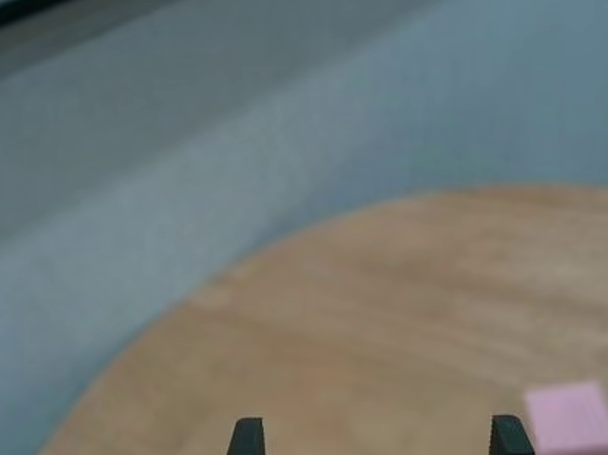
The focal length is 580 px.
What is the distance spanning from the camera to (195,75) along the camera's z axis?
44.4 centimetres

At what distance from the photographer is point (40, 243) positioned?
407mm

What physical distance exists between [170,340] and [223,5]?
0.840ft

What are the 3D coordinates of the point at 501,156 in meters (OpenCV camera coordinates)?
(0.258, -0.092, 0.750)

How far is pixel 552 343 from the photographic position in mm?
355

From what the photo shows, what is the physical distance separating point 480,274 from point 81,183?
0.960 ft

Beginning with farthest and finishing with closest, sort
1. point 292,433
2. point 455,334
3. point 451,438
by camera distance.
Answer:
point 455,334, point 292,433, point 451,438

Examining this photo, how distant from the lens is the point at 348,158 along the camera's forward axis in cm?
57.2

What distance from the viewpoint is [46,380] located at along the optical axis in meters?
0.44

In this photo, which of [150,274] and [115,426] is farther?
[150,274]

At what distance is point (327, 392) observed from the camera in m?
0.37

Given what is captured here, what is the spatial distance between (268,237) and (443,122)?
0.837 ft

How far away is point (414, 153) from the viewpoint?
63.3 cm

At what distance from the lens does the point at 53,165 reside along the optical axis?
398 millimetres

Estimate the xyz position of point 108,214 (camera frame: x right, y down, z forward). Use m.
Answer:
(-0.142, -0.009, 0.432)

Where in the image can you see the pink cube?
(571, 429)

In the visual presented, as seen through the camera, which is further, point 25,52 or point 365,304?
point 365,304

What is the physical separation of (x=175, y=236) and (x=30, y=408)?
169 mm
